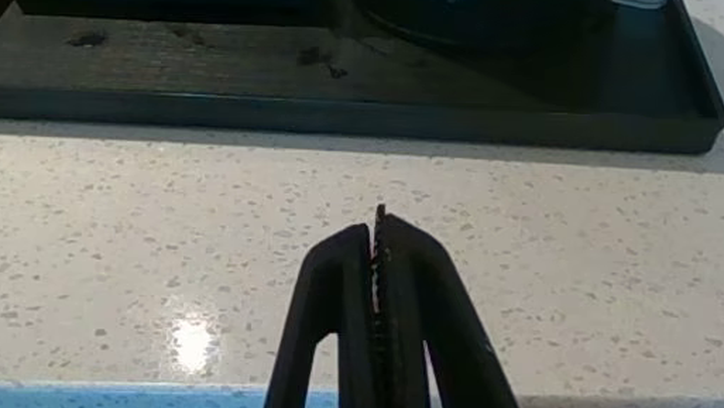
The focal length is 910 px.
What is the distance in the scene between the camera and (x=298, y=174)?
37.1cm

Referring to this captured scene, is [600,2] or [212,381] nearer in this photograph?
[212,381]

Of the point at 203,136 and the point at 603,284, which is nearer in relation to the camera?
the point at 603,284

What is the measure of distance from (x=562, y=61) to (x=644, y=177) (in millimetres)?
86

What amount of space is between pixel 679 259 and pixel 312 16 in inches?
9.17

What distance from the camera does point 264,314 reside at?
30.7cm

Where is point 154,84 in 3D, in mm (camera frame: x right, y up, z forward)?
(-98, 56, 427)

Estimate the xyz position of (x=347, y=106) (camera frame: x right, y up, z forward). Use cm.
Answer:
(-0.7, 4.0, 38.7)

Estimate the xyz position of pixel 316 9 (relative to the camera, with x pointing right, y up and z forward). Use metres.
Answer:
(-0.025, 0.100, 0.482)

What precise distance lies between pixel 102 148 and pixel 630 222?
217mm

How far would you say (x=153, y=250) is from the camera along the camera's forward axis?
334mm

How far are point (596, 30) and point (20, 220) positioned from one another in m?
0.280

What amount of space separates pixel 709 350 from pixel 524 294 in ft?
0.200

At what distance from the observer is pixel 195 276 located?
0.324 metres

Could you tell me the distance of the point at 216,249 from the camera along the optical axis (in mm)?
335

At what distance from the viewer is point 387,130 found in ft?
1.277

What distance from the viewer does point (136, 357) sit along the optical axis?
0.955 ft

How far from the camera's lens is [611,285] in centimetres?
31.9

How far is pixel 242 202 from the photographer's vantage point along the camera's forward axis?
0.358 m

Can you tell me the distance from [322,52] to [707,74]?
0.564 ft
